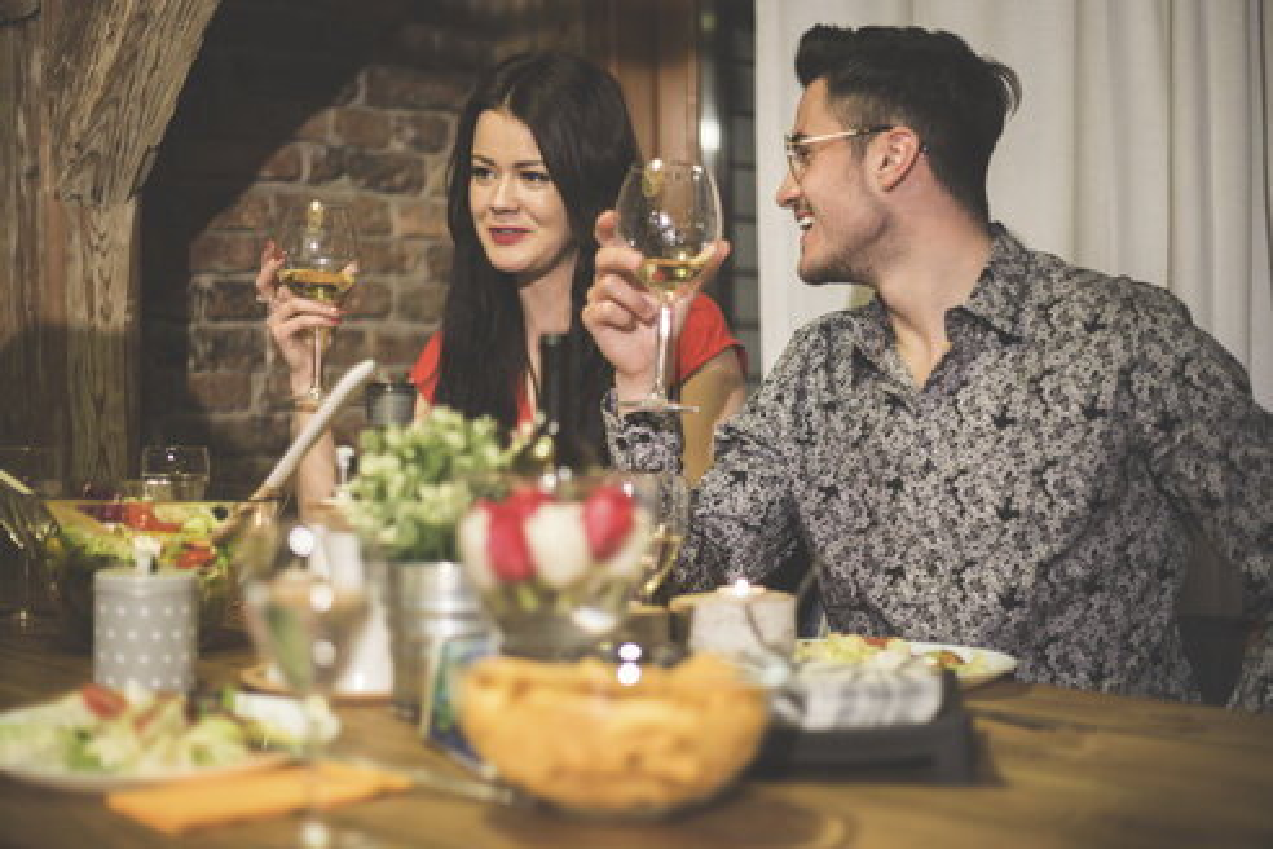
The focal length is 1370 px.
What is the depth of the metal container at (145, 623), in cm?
115.8
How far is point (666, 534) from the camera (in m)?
1.29
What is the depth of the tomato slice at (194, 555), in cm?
139.0
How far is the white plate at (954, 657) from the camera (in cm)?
127.7
